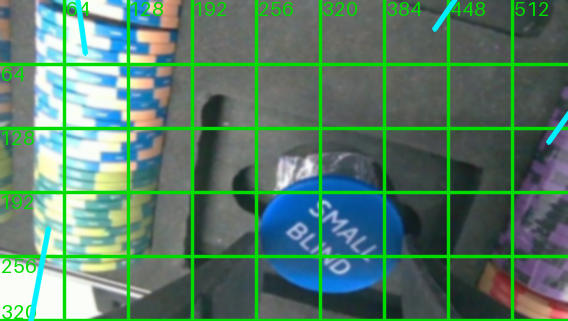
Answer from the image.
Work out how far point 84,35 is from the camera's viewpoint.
About 0.127 m.
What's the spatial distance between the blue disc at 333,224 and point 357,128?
About 0.031 m.
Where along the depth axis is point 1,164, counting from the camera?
About 0.162 m.
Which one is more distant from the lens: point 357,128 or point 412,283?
Point 357,128.
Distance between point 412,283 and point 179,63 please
About 0.095 m.
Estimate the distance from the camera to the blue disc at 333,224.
About 0.137 m.
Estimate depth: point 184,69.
About 0.141 m.
